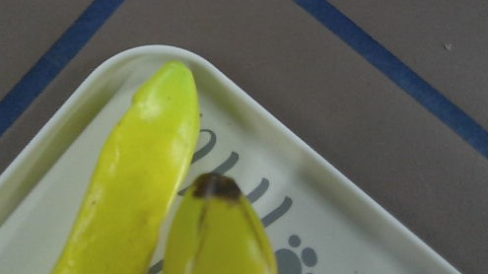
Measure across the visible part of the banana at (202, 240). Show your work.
True size ≈ 3.2 cm
Opposite edges: (167, 240), (268, 240)
Size in the image = 268 - 167 = 101 px
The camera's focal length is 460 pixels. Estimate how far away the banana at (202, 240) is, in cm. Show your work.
Distance from the camera = focal length · true size / size in the image = 460 · 3.2 / 101 = 14.6 cm
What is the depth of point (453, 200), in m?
0.23
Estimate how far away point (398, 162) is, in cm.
23.0
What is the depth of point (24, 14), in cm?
21.6
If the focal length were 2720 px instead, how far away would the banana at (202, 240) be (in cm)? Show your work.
Distance from the camera = focal length · true size / size in the image = 2720 · 3.2 / 101 = 86.2 cm
